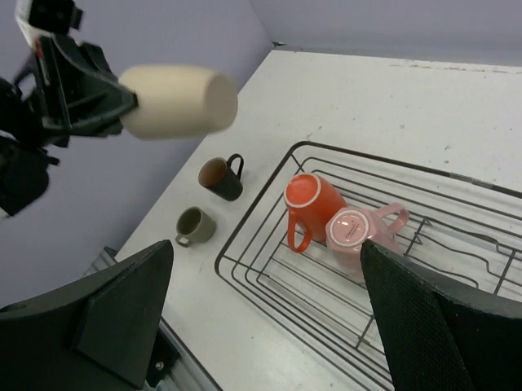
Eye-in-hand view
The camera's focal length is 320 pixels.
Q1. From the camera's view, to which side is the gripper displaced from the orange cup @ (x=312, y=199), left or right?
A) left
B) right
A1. A

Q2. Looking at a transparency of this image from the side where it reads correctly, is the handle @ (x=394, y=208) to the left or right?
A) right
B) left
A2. A

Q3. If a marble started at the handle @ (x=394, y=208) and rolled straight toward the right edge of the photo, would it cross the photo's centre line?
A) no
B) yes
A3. A

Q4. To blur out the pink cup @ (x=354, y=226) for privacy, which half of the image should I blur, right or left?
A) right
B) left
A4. A

